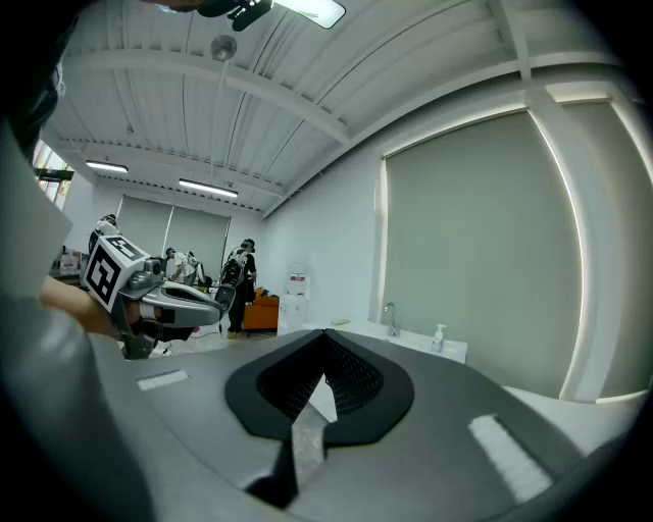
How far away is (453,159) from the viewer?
96.5cm

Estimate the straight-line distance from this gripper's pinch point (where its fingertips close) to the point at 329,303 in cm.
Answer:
167.3

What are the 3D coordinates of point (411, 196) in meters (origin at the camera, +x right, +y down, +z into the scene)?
(0.782, -0.549, 1.279)

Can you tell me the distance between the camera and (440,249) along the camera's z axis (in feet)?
3.381

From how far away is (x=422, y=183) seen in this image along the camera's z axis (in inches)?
47.01

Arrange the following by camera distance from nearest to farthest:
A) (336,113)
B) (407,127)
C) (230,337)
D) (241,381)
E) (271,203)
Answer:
(241,381) < (407,127) < (336,113) < (230,337) < (271,203)

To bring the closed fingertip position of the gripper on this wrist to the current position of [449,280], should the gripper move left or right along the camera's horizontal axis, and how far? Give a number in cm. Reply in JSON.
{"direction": "right", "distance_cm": 89.4}

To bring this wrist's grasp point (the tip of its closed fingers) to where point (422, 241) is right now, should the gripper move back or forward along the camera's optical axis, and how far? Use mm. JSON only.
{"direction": "forward", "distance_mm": 1047}

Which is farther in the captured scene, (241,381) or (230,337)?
(230,337)

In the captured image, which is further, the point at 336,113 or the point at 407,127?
the point at 336,113

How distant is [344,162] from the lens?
75.37 inches

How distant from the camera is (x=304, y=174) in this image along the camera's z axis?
244.4 cm

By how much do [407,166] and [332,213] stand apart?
1033 millimetres

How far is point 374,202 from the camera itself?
55.52 inches

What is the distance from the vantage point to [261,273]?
13.959 ft

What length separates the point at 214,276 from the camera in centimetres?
396.6

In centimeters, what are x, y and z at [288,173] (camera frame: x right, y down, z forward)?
(-75.0, -155.6, 269.6)

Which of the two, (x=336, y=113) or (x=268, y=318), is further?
(x=268, y=318)

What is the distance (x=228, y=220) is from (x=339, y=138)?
4207 mm

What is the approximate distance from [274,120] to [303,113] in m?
0.578

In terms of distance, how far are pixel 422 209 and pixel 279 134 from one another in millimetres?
2020

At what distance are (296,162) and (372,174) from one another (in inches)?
59.52

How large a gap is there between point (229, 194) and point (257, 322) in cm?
258.1

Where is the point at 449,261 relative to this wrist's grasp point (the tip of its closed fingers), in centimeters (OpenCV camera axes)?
(90.5, -0.6, 85.6)

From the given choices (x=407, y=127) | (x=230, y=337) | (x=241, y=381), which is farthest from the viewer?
(x=230, y=337)

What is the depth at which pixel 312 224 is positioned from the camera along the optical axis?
7.531 feet

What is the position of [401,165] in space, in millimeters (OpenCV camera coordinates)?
(776, -941, 1394)
